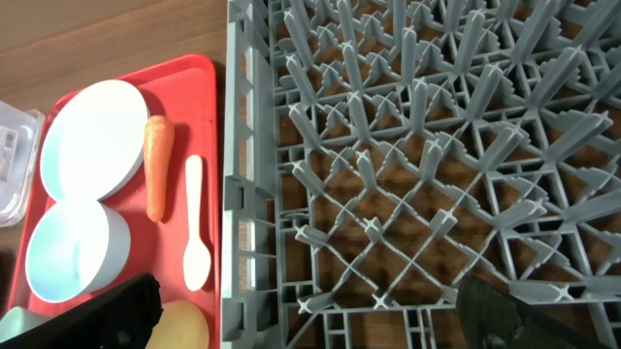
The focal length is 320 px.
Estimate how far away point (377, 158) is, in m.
0.32
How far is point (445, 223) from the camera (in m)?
0.22
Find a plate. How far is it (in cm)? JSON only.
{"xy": [92, 141], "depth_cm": 45.1}
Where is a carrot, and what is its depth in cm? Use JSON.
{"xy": [157, 165], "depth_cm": 37.9}
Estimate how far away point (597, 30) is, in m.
0.27
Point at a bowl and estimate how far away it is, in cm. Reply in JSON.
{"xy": [68, 256], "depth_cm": 39.0}
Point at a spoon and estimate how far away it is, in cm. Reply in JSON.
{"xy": [196, 228], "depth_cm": 35.3}
